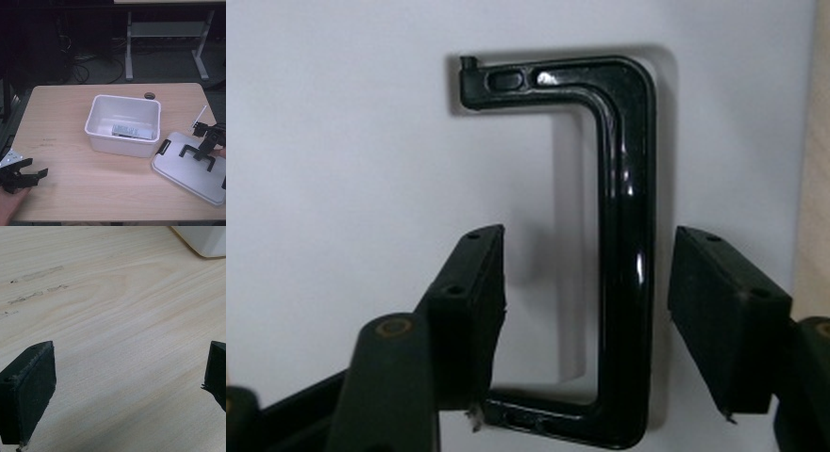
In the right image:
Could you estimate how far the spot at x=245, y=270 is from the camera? Roughly 14 centimeters.
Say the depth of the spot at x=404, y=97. Around 11 centimeters.
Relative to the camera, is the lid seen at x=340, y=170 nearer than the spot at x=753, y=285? nope
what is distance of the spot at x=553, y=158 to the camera 11 centimeters.
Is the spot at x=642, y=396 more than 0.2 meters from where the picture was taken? nope
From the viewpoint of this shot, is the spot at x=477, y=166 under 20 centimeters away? yep
